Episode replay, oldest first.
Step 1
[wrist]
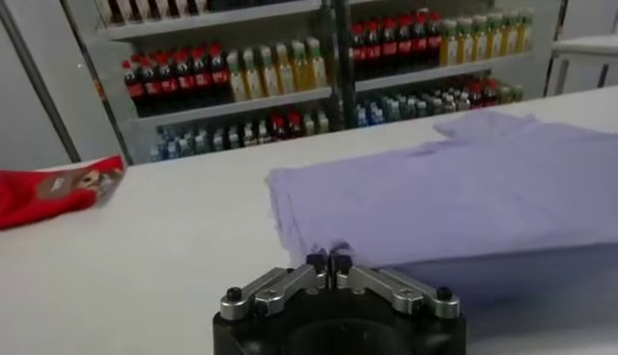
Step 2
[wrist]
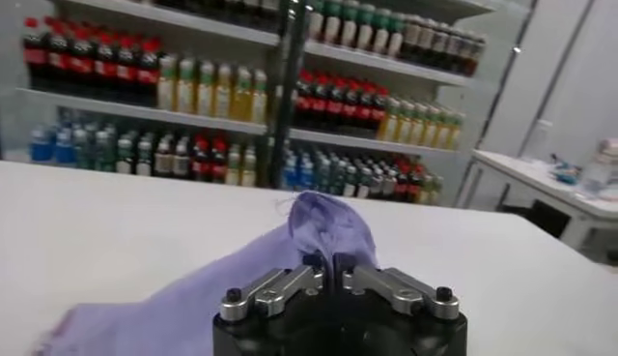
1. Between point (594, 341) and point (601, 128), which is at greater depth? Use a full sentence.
Between point (594, 341) and point (601, 128), the greater distance from the camera belongs to point (601, 128).
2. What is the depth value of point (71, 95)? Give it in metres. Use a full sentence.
Point (71, 95) has a depth from the camera of 1.11 m.
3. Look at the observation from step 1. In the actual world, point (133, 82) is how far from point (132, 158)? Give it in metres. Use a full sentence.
distance from point (133, 82) to point (132, 158) is roughly 0.31 m
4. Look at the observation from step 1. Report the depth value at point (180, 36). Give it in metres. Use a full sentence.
The distance from the camera to point (180, 36) is 1.50 m.
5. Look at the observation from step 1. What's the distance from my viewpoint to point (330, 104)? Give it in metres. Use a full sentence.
Point (330, 104) sits 1.46 m from the camera.
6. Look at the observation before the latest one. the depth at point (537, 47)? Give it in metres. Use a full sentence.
The depth of point (537, 47) is 1.47 m.
